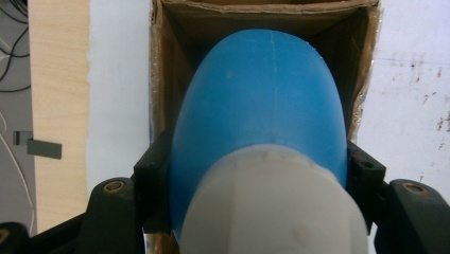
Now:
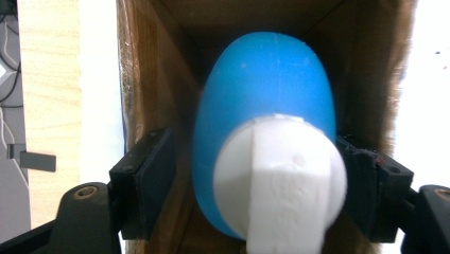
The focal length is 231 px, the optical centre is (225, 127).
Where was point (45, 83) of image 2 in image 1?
[53, 75]
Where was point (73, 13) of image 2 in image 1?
[82, 10]
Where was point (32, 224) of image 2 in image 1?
[38, 208]
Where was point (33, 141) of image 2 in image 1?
[40, 129]
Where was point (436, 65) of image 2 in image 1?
[410, 76]
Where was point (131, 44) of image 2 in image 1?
[159, 66]
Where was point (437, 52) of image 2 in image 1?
[412, 65]
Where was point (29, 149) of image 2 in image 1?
[36, 137]
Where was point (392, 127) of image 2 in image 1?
[354, 137]
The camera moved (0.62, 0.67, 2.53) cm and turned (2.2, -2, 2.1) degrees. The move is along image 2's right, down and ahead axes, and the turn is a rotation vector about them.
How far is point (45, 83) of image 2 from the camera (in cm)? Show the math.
Same point in image 1: (53, 75)
Lens distortion: small
Without the rotation = (53, 75) rotated by (-2.2, 2, -2.1) degrees = (65, 91)
Parallax in x = 65 - 45 = 20 px
Pixels from centre = 65 - 225 = -160 px
Depth = (focal length * move right - pixels from centre * move ahead) / parallax = (231 * 0.62 - (-160) * 2.53) / 20 = (143.22 - (-404.8)) / 20 = 548.02 / 20 = 27.4 cm
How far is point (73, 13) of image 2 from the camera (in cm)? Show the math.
Same point in image 1: (82, 10)
Lens distortion: small
Without the rotation = (82, 10) rotated by (-2.2, 2, -2.1) degrees = (91, 28)
Parallax in x = 91 - 73 = 18 px
Pixels from centre = 91 - 225 = -134 px
Depth = (focal length * move right - pixels from centre * move ahead) / parallax = (231 * 0.62 - (-134) * 2.53) / 18 = (143.22 - (-339.02)) / 18 = 482.24 / 18 = 26.8 cm
